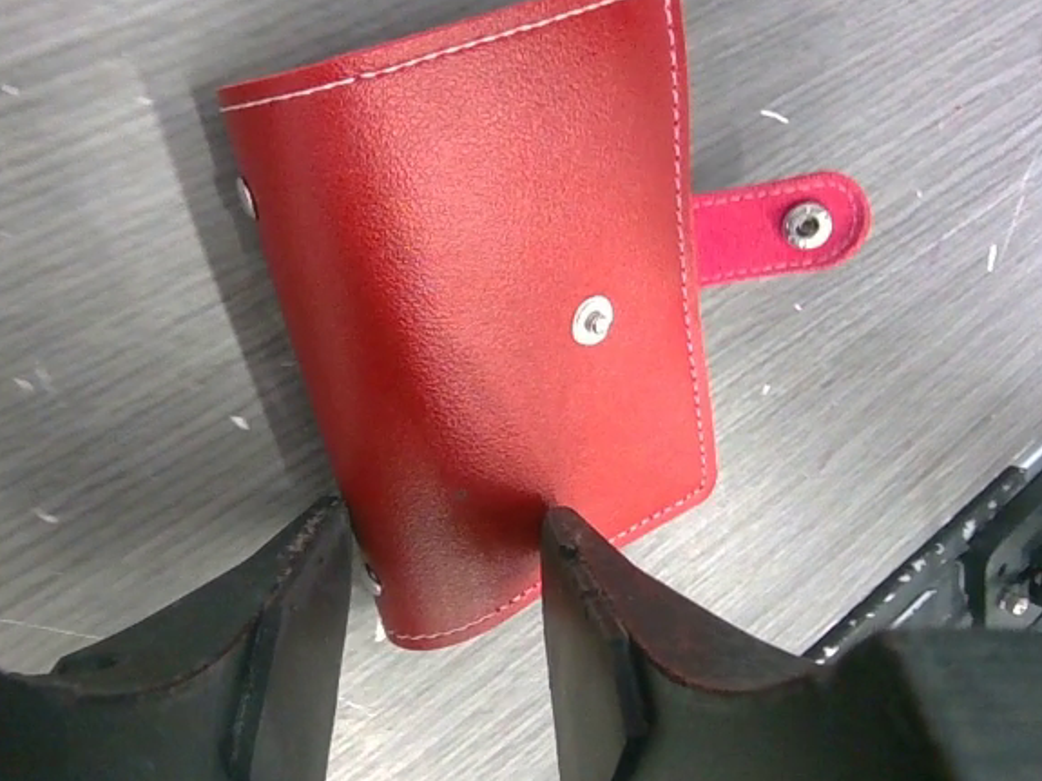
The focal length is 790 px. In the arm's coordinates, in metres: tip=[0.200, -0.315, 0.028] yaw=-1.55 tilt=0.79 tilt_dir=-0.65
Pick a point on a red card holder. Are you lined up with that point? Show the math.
Red card holder: at (463, 160)
Going straight down, the gripper lands at: (441, 517)
Error right in the image ≈ -0.006 m (as if seen from straight overhead; perspective puts the point's pixel right of the landing spot)
Error up in the image ≈ 0.064 m
Image right, in the arm's axes = (cos(yaw), sin(yaw)) = (cos(-1.55), sin(-1.55)) = (0.021, -1.000)
Image up, in the arm's axes = (-sin(yaw), cos(yaw)) = (1.000, 0.021)
Move = error right · image right + error up · image up = -0.006 · (0.021, -1.000) + 0.064 · (1.000, 0.021) = (0.064, 0.007) m
Target = tip + move = (0.200, -0.315) + (0.064, 0.007) = (0.264, -0.308) m
Distance to move = √(0.064² + 0.007²) = 0.064 m
Lined up (within 0.02 m)? 0.064 ≥ 0.02, so no
